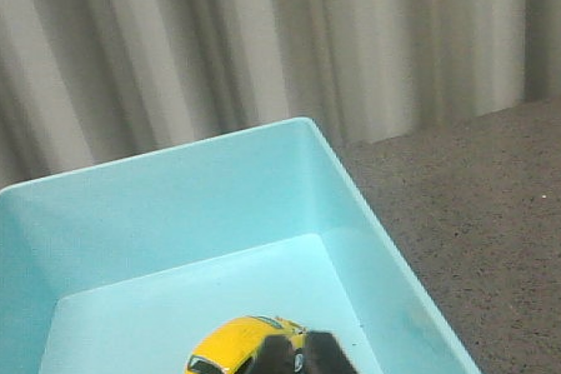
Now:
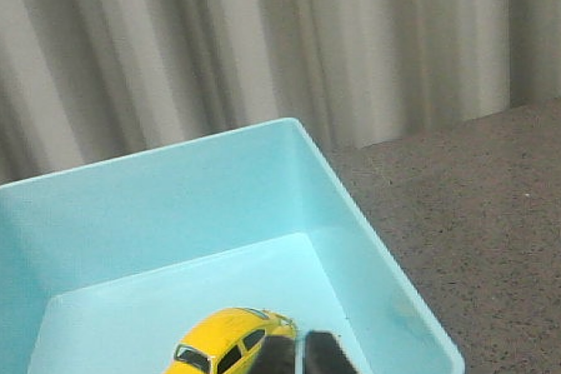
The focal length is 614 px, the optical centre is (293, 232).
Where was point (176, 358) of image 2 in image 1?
[189, 369]
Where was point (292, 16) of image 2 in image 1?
[304, 10]
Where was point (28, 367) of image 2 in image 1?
[38, 371]
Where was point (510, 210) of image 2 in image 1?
[526, 213]
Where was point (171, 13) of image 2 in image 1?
[181, 6]
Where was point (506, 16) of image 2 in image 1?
[524, 10]
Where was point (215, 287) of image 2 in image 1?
[226, 290]
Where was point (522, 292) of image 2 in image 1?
[540, 300]
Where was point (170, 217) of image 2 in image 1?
[180, 218]
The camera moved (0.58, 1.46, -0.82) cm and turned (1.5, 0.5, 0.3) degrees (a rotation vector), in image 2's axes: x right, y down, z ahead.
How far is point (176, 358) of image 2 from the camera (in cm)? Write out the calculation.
Same point in image 1: (189, 369)
Lens distortion: small
Corrected for the turn = (189, 369) rotated by (-1.5, -0.5, -0.3) degrees = (184, 387)
Disparity in y = 387 - 358 = 29 px
Pixels from centre = 387 - 232 = 155 px
Depth = (focal length * move down - pixels from centre * move ahead) / disparity = (614 * 1.46 - 155 * (-0.82)) / 29 = (896.44 - (-127.1)) / 29 = 1023.54 / 29 = 35.3 cm
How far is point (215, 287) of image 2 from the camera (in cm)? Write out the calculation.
Same point in image 1: (226, 290)
Lens distortion: small
Corrected for the turn = (226, 290) rotated by (-1.5, -0.5, -0.3) degrees = (221, 307)
Disparity in y = 307 - 287 = 20 px
Pixels from centre = 307 - 232 = 75 px
Depth = (focal length * move down - pixels from centre * move ahead) / disparity = (614 * 1.46 - 75 * (-0.82)) / 20 = (896.44 - (-61.5)) / 20 = 957.94 / 20 = 47.9 cm
